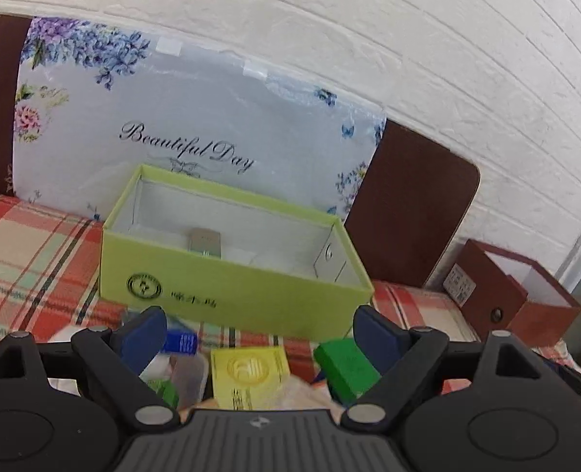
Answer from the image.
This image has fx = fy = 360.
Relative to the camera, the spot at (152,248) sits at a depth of 12 inches.
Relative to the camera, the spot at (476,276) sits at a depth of 22 inches.
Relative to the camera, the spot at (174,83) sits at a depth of 15 inches.
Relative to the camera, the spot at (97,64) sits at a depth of 14 inches.
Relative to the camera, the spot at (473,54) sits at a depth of 18 inches.
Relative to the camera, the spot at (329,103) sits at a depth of 17 inches.
